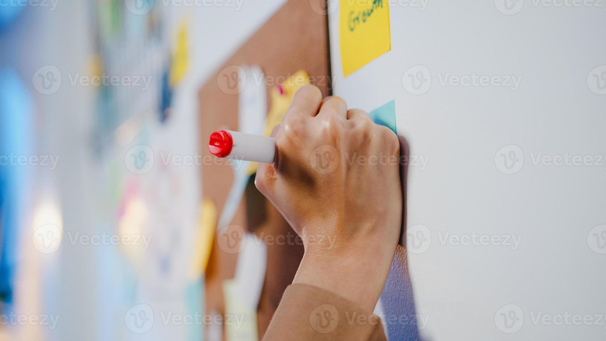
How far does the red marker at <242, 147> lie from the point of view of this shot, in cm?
The distance between the lens and the red marker at <242, 147> is 40.8 cm.

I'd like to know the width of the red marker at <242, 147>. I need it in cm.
The real-world width of the red marker at <242, 147> is close to 1.7 cm.

